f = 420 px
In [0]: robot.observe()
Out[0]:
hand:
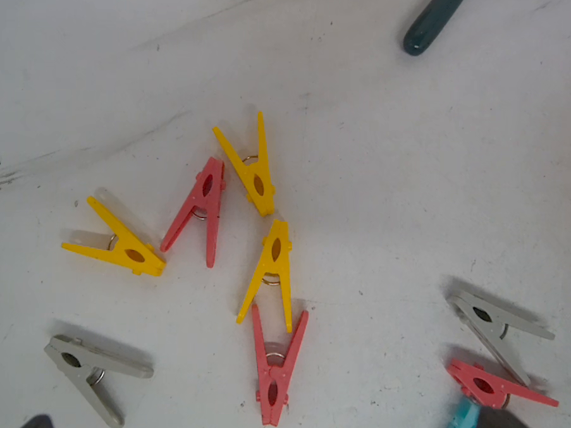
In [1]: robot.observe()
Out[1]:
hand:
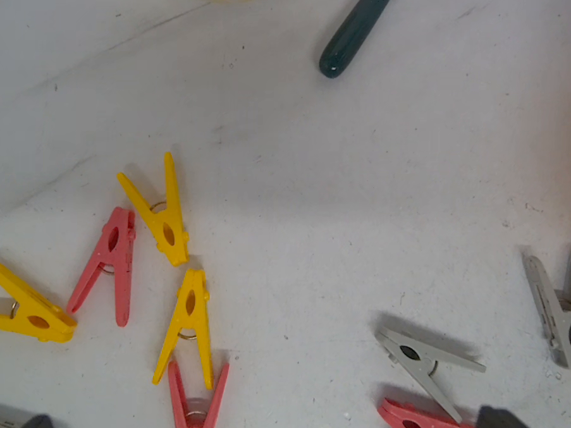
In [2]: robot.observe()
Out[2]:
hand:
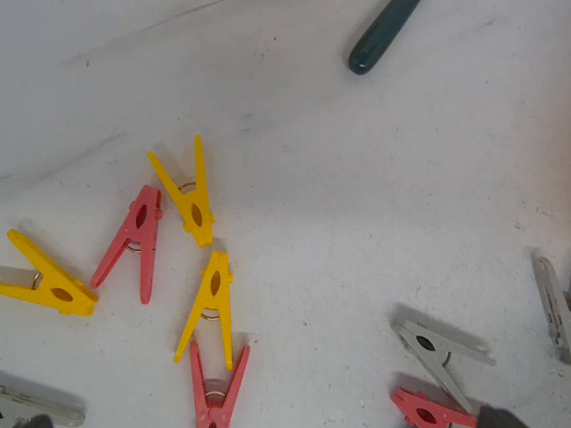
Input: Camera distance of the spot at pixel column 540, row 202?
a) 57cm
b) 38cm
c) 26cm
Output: c)
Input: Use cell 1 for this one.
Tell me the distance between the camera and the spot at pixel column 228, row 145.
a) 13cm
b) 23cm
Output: b)
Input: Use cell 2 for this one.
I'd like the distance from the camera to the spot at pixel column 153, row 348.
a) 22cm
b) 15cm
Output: a)
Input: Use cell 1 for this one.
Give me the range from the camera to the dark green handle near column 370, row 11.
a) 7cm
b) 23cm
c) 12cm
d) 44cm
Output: b)
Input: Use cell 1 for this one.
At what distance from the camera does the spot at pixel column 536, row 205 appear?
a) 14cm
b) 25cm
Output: b)
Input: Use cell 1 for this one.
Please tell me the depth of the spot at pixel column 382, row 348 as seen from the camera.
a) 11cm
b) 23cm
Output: b)
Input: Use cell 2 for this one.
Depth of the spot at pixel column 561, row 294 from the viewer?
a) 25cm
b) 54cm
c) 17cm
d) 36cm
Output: a)
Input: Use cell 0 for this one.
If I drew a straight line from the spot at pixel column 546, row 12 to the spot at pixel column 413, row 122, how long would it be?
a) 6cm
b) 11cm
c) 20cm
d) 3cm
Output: b)
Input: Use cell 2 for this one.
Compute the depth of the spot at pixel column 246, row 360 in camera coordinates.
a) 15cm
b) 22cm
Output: b)
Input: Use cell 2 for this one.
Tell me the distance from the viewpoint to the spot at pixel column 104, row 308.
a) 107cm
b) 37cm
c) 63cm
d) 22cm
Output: d)
